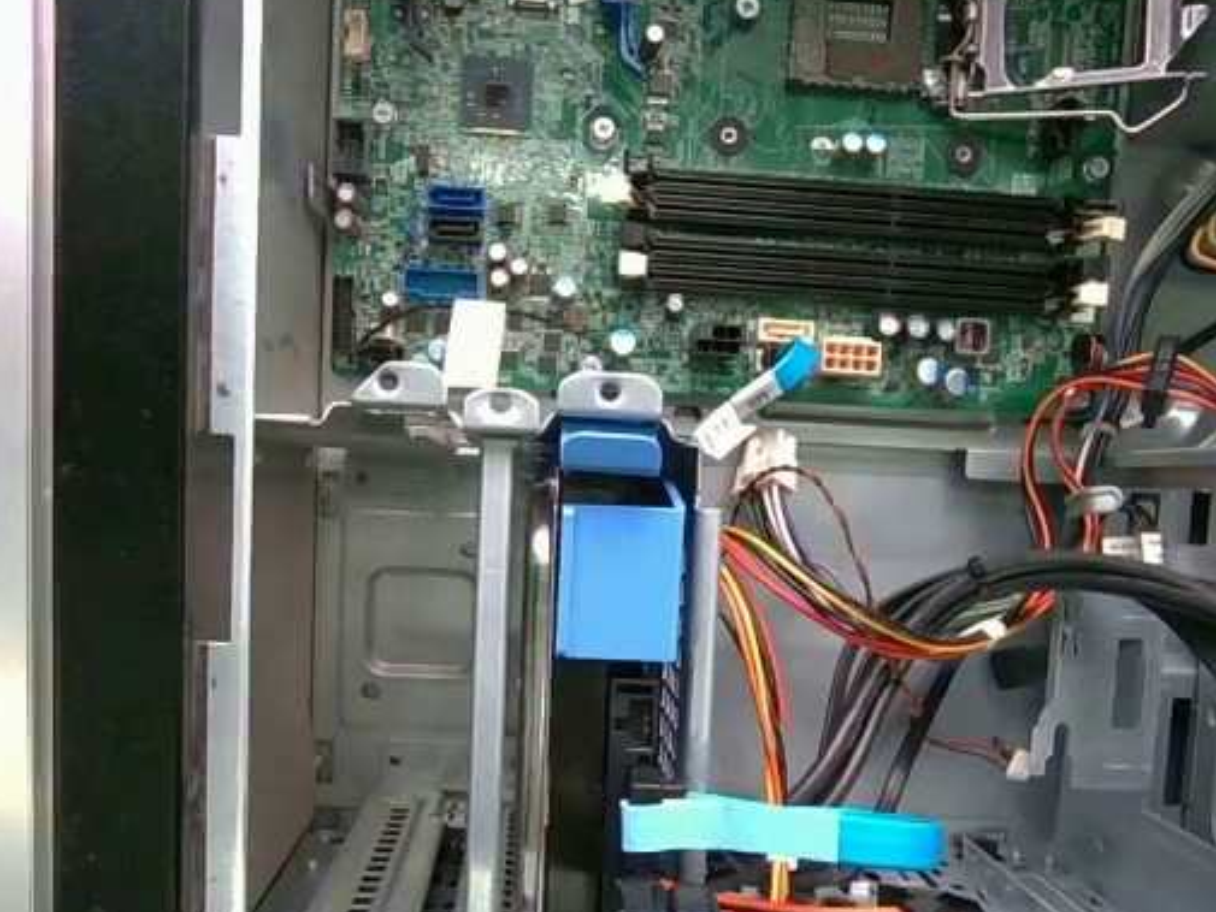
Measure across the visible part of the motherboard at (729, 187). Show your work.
Physical size ~ 24.1 cm
Edges: (332, 182), (1105, 193)
Size in pixels = sqrt((1105 - 332)**2 + (193 - 182)**2) = 773 px
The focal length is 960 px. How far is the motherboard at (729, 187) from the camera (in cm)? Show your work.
Distance from the camera = focal length * physical size / size in pixels = 960 * 24.1 / 773 = 29.9 cm
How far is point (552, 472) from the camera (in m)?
0.164
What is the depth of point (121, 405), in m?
0.138
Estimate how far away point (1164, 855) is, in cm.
26.8
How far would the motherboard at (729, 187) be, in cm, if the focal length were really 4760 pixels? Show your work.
Distance from the camera = focal length * physical size / size in pixels = 4760 * 24.1 / 773 = 148.4 cm
